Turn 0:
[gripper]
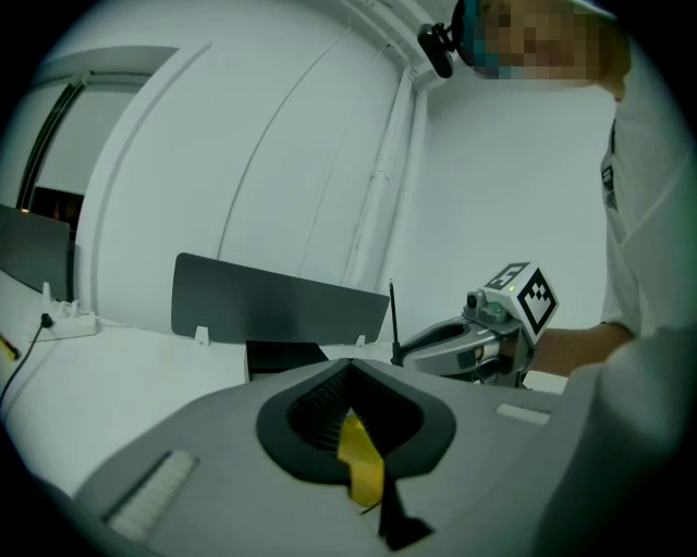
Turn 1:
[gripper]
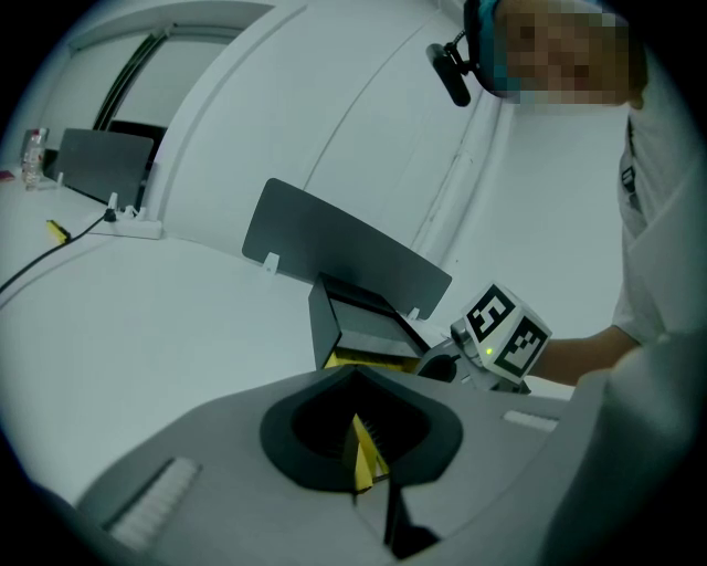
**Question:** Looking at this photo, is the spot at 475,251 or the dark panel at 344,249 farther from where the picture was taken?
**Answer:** the spot at 475,251

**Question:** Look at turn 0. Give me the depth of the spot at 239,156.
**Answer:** 424 millimetres

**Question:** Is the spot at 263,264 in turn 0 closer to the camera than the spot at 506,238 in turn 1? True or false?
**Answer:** true

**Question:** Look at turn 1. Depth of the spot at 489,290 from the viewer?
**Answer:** 159 millimetres

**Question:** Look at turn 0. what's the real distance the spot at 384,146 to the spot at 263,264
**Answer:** 817 millimetres

